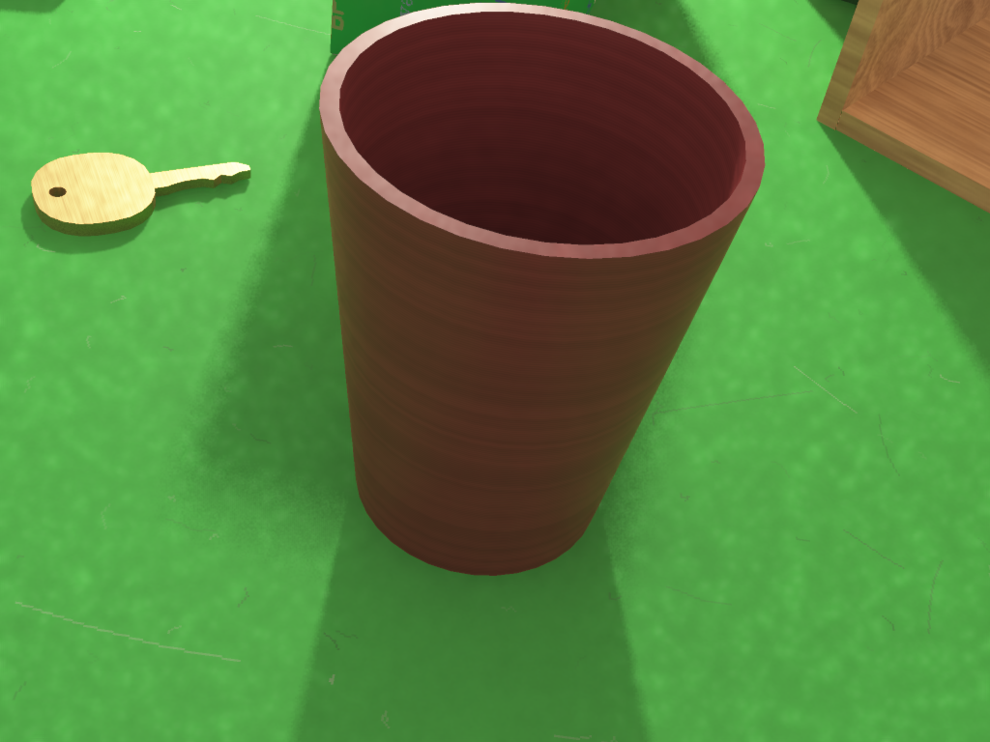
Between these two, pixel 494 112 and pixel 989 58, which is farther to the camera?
pixel 989 58

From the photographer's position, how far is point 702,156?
0.721 feet

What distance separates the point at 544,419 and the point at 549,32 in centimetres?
7.1

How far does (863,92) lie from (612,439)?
202mm

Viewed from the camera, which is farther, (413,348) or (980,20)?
(980,20)

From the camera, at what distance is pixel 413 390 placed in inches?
8.21

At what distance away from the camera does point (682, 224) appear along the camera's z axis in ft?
0.742

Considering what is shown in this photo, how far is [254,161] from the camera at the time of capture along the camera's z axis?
1.079 ft

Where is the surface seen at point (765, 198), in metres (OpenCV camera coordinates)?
(0.073, -0.046, 0.347)

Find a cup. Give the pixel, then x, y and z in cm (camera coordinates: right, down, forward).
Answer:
(499, 325), at (0.1, -0.7, 18.9)

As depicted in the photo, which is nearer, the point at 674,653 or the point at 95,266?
the point at 674,653

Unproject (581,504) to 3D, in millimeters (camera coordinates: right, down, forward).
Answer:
(16, 24, 236)

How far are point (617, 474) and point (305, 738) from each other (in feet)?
0.285

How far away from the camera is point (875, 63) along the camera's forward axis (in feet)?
1.220

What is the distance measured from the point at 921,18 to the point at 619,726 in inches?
9.84

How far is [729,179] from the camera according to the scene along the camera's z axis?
0.684 feet

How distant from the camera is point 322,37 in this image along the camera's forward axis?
1.235ft

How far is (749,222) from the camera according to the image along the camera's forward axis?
1.110ft
